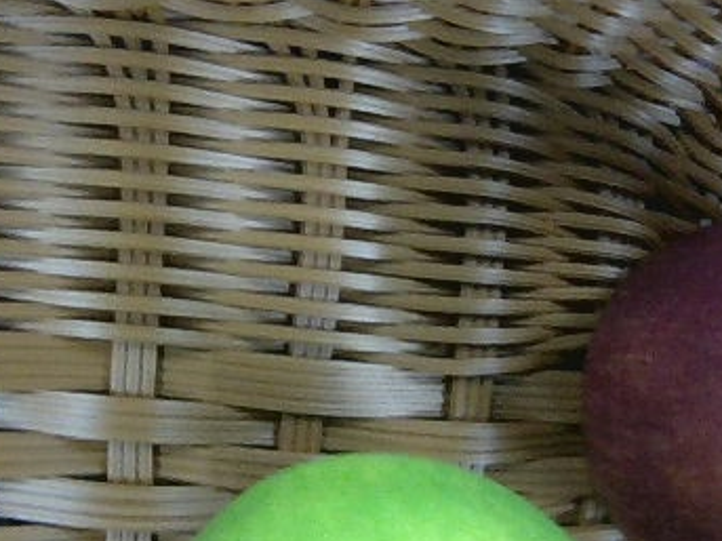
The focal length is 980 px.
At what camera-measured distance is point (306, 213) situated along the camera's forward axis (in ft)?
0.620

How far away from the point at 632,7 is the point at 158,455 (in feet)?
0.407

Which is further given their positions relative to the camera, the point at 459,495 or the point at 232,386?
the point at 232,386

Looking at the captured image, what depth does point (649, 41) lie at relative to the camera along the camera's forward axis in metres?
0.194

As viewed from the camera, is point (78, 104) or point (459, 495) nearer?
point (459, 495)

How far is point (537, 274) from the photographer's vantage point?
0.204m

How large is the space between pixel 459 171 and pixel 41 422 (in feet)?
0.313

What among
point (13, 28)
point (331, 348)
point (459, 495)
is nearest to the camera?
point (459, 495)

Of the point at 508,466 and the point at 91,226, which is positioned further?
the point at 508,466

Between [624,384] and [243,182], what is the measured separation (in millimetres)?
80

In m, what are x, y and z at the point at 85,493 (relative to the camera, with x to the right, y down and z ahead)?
(-0.052, 0.042, 0.182)

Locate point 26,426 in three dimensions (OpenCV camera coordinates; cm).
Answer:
(-6.2, 2.9, 18.0)

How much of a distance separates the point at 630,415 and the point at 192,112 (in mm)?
98

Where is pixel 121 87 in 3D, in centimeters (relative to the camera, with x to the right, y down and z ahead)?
(-4.5, -3.4, 17.9)

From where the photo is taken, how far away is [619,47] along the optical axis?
0.197 meters

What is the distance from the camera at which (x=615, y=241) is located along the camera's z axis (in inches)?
8.29

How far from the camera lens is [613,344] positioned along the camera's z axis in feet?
0.620

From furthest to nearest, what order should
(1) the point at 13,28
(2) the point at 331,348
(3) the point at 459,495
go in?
(2) the point at 331,348, (1) the point at 13,28, (3) the point at 459,495

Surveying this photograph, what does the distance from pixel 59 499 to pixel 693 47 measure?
14.9cm

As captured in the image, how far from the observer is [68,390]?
181 millimetres

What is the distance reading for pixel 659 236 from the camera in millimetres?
213

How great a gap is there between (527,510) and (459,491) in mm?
11

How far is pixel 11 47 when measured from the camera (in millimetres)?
175
